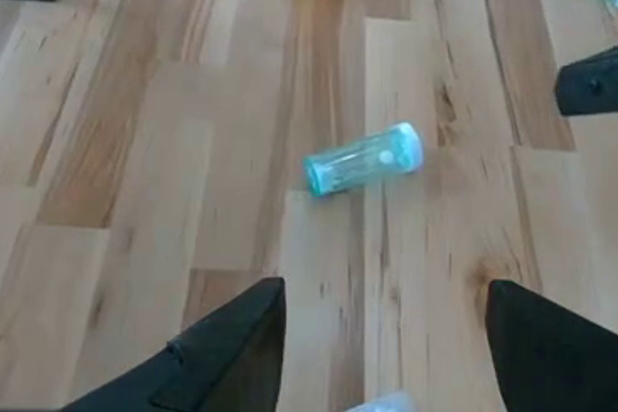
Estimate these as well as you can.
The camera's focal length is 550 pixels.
| end effector approach offset of the blue bottle located at [383, 157] (inches) | 8 |
